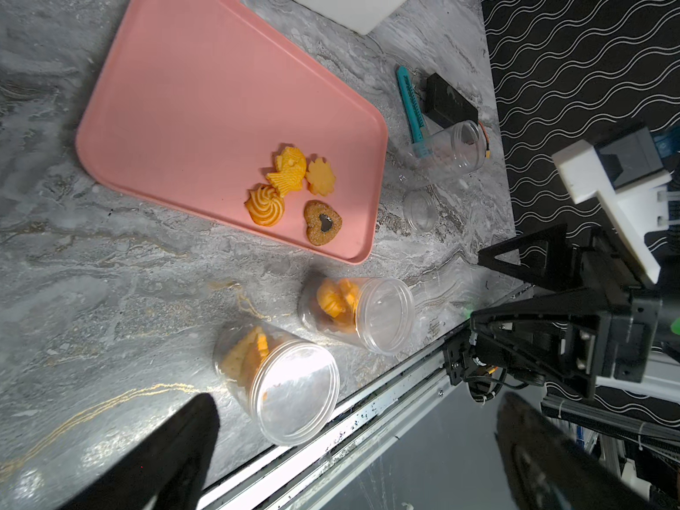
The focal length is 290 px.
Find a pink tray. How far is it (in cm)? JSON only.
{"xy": [200, 99], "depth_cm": 28.3}
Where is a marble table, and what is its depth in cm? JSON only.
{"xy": [61, 294], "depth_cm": 21.6}
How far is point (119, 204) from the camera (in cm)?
24.1
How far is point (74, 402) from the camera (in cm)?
21.6
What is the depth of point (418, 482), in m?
0.427
